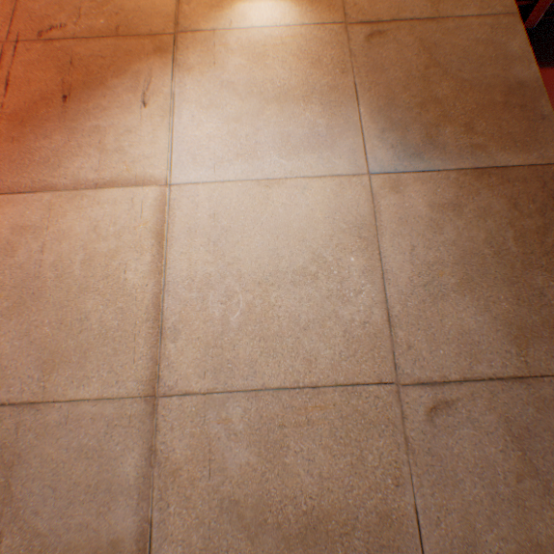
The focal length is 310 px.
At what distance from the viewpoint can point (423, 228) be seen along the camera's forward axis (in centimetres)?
217

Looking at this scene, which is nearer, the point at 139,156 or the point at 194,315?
the point at 194,315

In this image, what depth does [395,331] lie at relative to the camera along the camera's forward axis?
77.5 inches

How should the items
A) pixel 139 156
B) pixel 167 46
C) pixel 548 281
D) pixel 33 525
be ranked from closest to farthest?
pixel 33 525
pixel 548 281
pixel 139 156
pixel 167 46

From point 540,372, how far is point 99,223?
309 cm

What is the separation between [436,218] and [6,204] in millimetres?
3145

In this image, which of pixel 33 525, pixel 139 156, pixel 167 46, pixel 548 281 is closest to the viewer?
pixel 33 525

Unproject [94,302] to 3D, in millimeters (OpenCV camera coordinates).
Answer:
(-1227, 175, 2091)

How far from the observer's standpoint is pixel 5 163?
8.00 feet

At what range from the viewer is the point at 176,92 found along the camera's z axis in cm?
259

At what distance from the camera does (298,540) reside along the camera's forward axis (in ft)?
5.44

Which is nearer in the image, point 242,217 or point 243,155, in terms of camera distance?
point 242,217

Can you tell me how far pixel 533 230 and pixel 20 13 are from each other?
4.67 m

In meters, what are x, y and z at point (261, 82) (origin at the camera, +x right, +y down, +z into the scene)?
(-0.13, -1.60, 2.59)

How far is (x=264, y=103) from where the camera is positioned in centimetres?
253

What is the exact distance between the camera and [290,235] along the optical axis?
219 cm

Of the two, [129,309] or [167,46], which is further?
[167,46]

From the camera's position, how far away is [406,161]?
233cm

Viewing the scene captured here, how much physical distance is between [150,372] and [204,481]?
0.72 metres

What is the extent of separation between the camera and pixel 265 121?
8.14 feet

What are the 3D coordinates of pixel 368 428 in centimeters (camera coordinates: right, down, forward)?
(55, 90, 181)

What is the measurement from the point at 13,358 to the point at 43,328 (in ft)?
0.81

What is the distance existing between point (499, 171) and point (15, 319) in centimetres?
356
